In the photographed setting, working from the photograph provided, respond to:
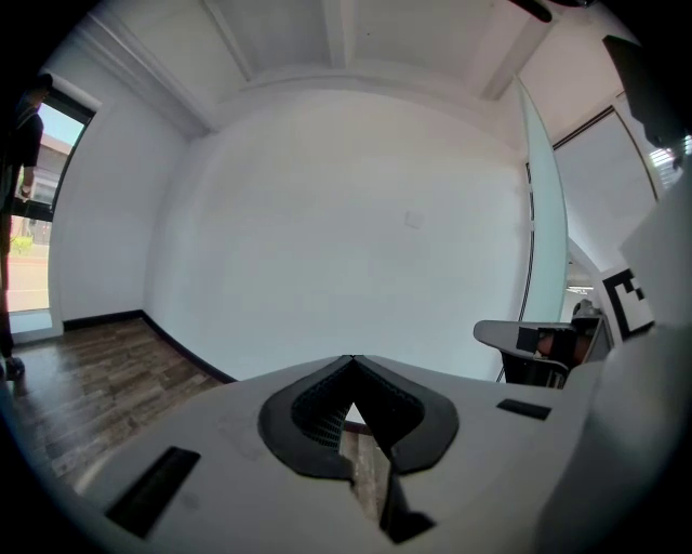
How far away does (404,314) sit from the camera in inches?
34.78

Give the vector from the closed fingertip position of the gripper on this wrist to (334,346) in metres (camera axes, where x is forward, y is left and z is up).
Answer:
(0.793, 0.091, -0.359)

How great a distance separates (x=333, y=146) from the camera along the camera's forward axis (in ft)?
2.95

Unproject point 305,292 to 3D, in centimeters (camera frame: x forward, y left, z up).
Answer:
(90.9, 24.7, -9.5)

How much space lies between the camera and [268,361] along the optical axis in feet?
3.03

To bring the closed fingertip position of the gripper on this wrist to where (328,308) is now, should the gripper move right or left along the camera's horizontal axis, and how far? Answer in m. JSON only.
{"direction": "left", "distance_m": 0.125}

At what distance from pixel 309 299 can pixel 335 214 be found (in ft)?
1.66

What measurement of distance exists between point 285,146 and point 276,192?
36.5 centimetres

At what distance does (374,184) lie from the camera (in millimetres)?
888

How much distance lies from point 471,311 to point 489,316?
0.511 ft

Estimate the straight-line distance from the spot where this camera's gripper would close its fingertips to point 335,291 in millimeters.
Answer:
796

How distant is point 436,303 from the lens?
87.5cm

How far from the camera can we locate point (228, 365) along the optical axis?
0.94 meters

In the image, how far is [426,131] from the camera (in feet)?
2.84

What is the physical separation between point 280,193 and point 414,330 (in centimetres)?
116.3

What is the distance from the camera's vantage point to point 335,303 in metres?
0.90

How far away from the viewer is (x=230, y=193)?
935 millimetres

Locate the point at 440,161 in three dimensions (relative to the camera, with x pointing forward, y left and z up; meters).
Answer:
(0.865, -0.605, 0.755)

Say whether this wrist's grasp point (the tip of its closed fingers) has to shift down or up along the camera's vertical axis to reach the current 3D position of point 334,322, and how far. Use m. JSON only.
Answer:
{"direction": "down", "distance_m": 0.213}

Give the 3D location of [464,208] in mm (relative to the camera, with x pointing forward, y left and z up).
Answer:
(862, -728, 428)

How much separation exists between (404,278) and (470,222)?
1.885 feet

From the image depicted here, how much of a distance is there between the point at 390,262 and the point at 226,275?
3.437ft
